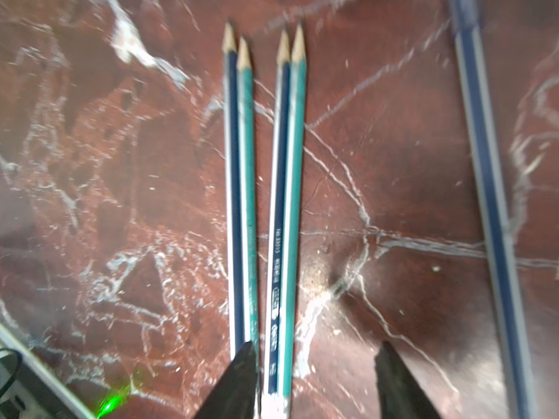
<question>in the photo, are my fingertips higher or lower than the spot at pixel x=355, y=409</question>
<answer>Higher</answer>
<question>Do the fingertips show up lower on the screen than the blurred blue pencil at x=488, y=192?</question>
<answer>Yes</answer>
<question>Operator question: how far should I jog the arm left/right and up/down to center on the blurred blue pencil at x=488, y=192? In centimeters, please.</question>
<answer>Right by 6.4 centimetres, up by 4.5 centimetres</answer>
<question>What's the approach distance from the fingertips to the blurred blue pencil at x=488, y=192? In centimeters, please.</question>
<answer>3.1 centimetres</answer>
